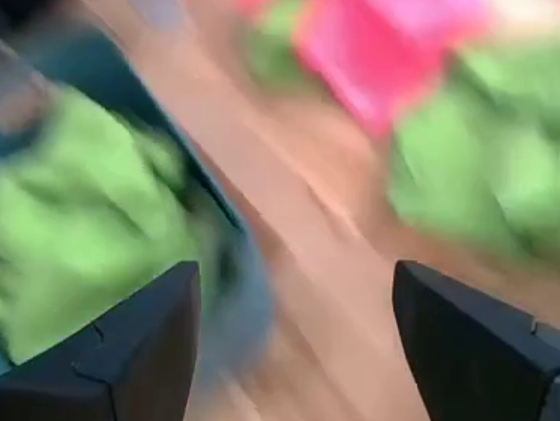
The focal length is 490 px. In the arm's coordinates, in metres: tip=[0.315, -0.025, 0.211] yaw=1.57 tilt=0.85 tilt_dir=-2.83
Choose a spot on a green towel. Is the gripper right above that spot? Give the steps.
Green towel: at (84, 226)
Spot straight below the gripper: (397, 369)
Gap right in the picture ≈ -0.175 m
Gap up in the picture ≈ 0.084 m
Picture right, in the arm's axes = (cos(yaw), sin(yaw)) = (cos(1.57), sin(1.57)) = (0.001, 1.000)
Picture up, in the arm's axes = (-sin(yaw), cos(yaw)) = (-1.000, 0.001)
Move = gap right · picture right + gap up · picture up = -0.175 · (0.001, 1.000) + 0.084 · (-1.000, 0.001) = (-0.084, -0.175) m
Goal = tip + move = (0.315, -0.025) + (-0.084, -0.175) = (0.231, -0.200) m
Distance to move = √((-0.084)² + (-0.175)²) = 0.194 m
Lined up (within 0.02 m)? 0.194 ≥ 0.02, so no
